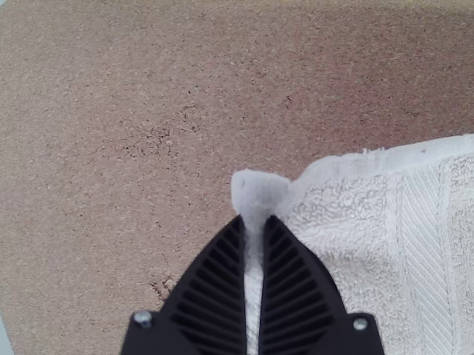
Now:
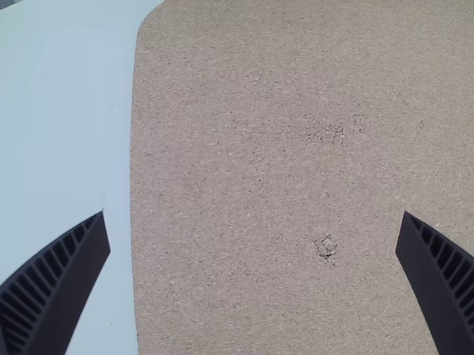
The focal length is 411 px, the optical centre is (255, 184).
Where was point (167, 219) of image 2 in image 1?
[12, 267]
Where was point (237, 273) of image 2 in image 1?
[83, 322]
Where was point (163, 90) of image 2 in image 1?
out of view
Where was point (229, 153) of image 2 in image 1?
[48, 186]
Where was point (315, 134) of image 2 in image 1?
[135, 146]
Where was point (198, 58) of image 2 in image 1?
[13, 77]
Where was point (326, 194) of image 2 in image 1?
[157, 224]
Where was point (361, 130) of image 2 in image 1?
[194, 128]
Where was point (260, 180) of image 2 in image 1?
[81, 216]
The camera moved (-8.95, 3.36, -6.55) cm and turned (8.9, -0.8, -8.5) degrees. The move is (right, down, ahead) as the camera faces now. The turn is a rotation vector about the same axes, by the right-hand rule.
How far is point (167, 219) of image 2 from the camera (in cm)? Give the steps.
Match in image 1: (12, 267)
Lens distortion: too large to triangulate
Depth by eye ≈ 24.8 cm
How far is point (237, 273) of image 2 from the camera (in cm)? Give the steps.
Match in image 1: (83, 322)
Lens distortion: too large to triangulate
Depth by eye ≈ 24.0 cm
